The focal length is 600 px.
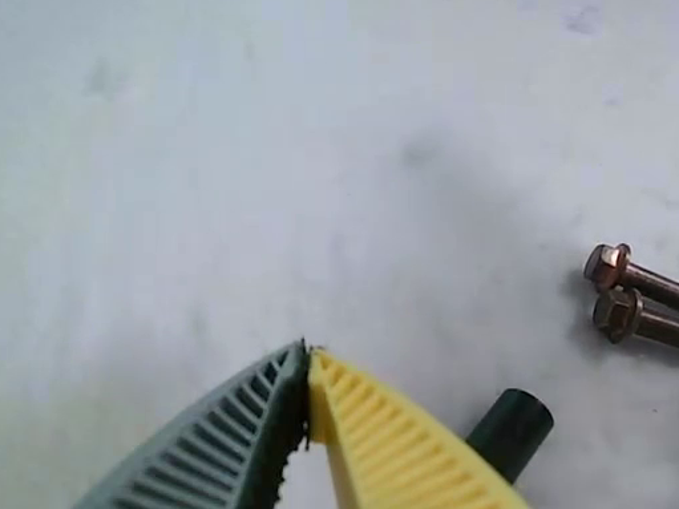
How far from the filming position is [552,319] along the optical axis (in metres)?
0.220

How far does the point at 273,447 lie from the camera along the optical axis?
0.330 feet

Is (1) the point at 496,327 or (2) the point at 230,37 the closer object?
(1) the point at 496,327

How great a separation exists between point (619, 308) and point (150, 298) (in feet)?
0.543

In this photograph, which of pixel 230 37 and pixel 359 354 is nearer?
pixel 359 354

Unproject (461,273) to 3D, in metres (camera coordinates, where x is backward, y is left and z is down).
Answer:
(-0.231, -0.047, 0.007)

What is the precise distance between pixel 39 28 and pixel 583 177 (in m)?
0.282

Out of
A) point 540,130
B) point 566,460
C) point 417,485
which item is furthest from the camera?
point 540,130

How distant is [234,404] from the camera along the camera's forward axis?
10.5cm

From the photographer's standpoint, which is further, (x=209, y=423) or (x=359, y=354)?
(x=359, y=354)

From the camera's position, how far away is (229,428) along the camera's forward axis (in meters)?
0.100

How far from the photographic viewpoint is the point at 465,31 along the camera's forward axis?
325 millimetres

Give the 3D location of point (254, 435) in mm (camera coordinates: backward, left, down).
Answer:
(-100, 14, 30)

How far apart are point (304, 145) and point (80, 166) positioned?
9.6 centimetres

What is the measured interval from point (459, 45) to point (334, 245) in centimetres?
15.1

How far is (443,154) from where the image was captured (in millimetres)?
268

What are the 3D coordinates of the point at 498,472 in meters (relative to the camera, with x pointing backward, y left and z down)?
(-0.172, -0.045, 0.062)

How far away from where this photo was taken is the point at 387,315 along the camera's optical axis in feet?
0.716

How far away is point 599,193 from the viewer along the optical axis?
0.258 metres

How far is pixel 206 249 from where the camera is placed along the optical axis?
23.3 cm

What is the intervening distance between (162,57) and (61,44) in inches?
2.06

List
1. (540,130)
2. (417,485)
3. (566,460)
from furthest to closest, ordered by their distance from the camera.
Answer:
(540,130) → (566,460) → (417,485)

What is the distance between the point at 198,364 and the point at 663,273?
180mm
